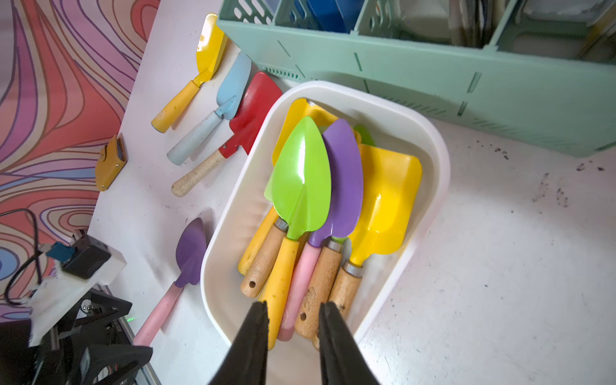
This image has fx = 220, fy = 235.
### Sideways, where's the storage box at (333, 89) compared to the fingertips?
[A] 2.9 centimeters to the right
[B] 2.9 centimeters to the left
A

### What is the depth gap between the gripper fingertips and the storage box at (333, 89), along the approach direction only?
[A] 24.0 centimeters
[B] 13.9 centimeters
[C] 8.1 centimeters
B

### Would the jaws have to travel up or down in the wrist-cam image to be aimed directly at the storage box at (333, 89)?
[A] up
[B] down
A

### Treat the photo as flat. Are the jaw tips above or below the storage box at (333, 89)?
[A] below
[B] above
A

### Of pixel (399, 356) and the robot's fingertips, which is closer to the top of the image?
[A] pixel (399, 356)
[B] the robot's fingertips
B

